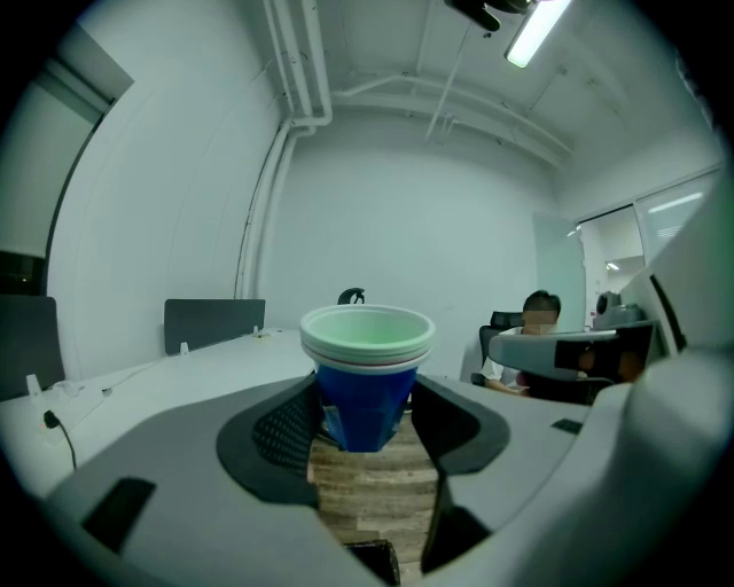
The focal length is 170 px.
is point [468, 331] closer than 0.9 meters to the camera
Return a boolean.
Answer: false
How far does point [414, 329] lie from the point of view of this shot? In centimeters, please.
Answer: about 10.9 centimeters
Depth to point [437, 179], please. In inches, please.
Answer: about 63.0 inches
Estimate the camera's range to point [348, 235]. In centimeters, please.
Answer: about 150.5 centimeters
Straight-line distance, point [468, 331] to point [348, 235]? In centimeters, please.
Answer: about 149.1 centimeters
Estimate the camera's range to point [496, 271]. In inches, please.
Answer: about 62.9 inches
